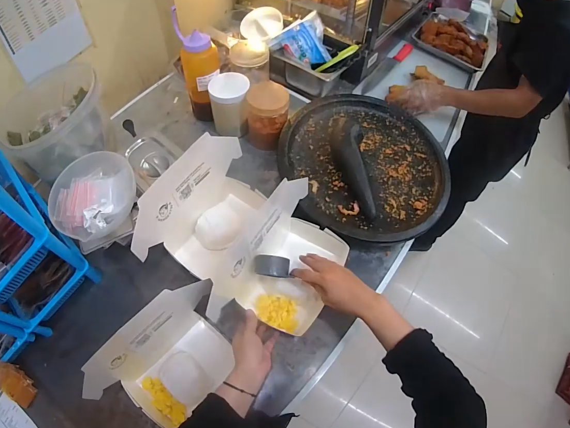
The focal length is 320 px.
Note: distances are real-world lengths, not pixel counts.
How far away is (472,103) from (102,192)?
2.782 ft

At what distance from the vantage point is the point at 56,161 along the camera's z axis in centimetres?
55.1

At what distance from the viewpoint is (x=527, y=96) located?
593 mm

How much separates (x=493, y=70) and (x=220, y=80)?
2.464ft

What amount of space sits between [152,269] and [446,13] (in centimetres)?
152.0

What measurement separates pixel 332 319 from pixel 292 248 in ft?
0.502

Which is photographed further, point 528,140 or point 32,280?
point 528,140

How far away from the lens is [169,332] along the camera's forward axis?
47.2 cm

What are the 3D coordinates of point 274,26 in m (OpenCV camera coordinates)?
(-0.018, -0.527, 0.795)

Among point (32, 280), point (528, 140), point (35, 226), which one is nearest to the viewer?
point (35, 226)

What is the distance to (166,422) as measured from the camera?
1.440ft

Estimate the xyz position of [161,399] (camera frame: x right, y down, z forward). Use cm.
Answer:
(-20.1, 32.2, 45.1)

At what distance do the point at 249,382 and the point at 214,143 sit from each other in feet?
1.281

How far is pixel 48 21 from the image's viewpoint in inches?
18.92

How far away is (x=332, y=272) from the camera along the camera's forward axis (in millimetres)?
468

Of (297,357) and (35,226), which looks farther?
(297,357)

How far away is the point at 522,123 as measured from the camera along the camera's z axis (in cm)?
73.5

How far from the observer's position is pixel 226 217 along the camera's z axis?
0.613m

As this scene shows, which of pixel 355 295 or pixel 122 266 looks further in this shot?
pixel 122 266

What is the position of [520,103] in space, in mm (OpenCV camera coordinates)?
(601, -258, 605)

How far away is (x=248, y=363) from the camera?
40.4cm

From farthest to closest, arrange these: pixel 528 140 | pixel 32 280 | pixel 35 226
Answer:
pixel 528 140
pixel 32 280
pixel 35 226

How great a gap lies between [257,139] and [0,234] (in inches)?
21.91
